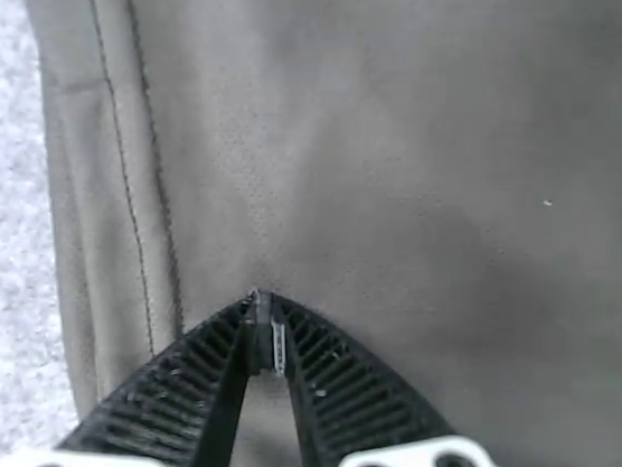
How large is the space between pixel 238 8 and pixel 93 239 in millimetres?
68

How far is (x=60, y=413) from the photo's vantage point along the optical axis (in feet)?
0.42

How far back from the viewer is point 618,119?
0.428ft

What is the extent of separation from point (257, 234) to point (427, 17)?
68 millimetres

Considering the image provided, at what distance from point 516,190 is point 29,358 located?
130 mm

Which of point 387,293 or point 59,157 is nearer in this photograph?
point 59,157

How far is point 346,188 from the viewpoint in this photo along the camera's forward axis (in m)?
0.13

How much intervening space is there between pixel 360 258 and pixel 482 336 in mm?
42

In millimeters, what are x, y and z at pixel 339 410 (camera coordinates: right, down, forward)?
(6, 35, 103)

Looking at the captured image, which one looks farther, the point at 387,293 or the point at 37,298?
the point at 387,293

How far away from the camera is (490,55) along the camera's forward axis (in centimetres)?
12.6

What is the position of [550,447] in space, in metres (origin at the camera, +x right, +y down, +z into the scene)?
(0.071, 0.063, 0.156)

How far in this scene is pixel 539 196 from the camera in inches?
5.35

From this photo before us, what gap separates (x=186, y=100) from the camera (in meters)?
0.12

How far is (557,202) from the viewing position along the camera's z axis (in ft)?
0.45

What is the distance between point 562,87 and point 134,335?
0.13 metres

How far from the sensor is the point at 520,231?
5.44 inches

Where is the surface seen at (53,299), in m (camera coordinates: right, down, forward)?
(-0.062, 0.016, 0.120)

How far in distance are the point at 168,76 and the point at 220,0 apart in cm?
2.2

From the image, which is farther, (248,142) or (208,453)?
(248,142)

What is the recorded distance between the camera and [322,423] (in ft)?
0.33
